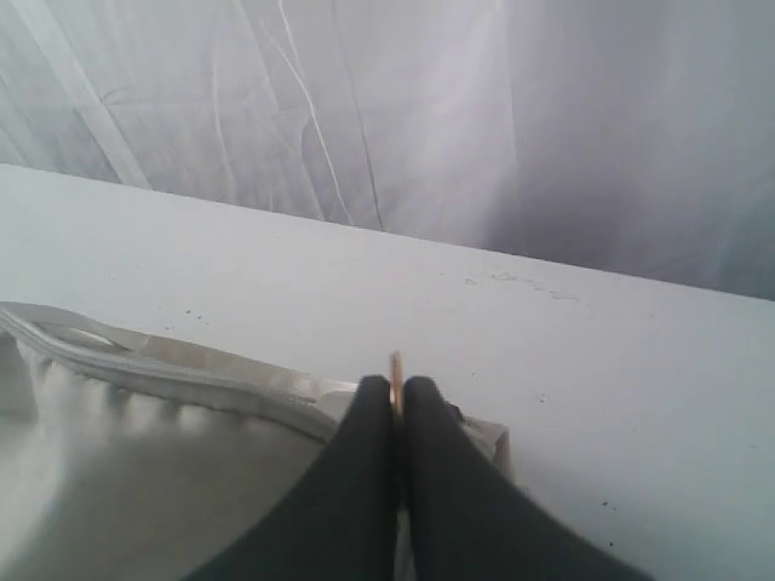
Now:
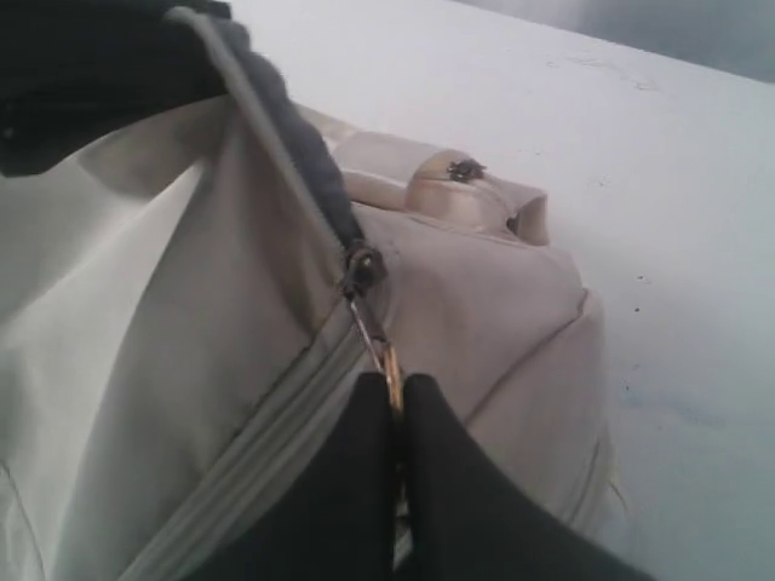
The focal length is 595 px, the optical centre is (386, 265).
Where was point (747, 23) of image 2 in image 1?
[637, 228]
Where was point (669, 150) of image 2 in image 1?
[599, 357]
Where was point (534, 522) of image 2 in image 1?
on the gripper
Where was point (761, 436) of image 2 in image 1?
out of view
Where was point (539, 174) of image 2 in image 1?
[481, 395]
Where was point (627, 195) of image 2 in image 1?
[572, 409]
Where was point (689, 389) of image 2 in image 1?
out of view
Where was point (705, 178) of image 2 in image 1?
[641, 383]
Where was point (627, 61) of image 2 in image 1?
[540, 273]
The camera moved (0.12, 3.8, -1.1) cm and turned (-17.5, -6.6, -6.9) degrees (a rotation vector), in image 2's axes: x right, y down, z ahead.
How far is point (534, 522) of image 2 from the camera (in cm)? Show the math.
Match in image 1: it moves with the camera, so can't triangulate
Depth by eye ≈ 6.9 cm
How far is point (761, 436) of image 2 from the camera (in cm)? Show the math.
Match in image 1: out of view, so can't triangulate
Depth by eye ≈ 31.3 cm
